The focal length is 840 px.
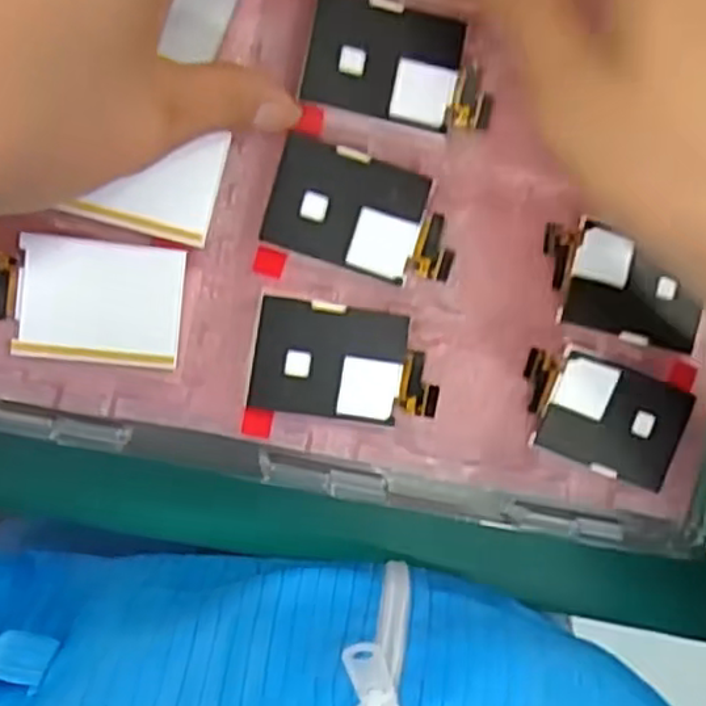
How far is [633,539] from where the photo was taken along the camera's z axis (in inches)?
11.29

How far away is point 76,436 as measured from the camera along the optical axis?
0.819ft

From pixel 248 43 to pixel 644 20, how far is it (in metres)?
0.118

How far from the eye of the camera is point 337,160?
0.251m

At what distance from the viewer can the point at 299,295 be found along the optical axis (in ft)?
0.833

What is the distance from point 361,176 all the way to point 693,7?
0.338ft

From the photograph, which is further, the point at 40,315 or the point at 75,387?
the point at 40,315

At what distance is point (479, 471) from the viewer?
267mm

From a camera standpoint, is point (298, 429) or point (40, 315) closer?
point (298, 429)

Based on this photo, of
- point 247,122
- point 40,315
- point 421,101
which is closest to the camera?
point 247,122

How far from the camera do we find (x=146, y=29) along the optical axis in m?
0.181

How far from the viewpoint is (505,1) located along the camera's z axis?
8.08 inches

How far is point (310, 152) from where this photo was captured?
24.8 cm

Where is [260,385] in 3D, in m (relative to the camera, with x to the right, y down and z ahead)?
(-0.028, 0.010, 0.250)

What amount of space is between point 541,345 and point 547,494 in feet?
0.164

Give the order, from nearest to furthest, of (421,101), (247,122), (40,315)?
(247,122)
(421,101)
(40,315)

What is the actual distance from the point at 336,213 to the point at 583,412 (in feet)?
0.332

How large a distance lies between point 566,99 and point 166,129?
0.095 metres

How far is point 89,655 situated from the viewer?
0.230 m

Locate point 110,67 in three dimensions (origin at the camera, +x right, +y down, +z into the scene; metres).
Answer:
(-0.052, -0.062, 0.181)

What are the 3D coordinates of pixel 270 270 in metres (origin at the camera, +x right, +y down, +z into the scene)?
(-0.025, -0.025, 0.254)

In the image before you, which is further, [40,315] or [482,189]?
[40,315]
